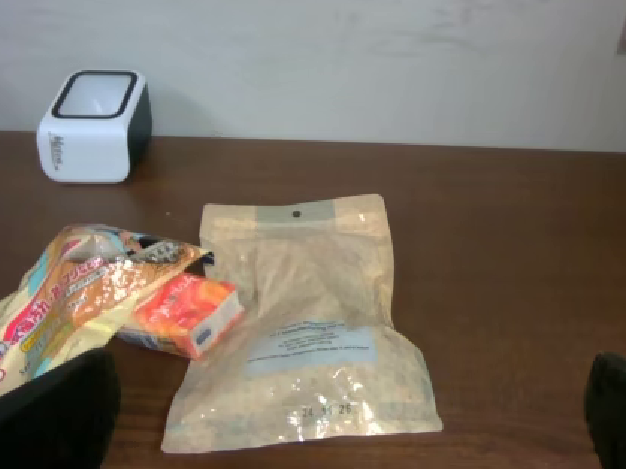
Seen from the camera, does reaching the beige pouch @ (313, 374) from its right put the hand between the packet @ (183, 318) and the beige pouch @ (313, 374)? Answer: no
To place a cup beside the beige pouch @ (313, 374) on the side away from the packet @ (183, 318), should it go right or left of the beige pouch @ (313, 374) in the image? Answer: right
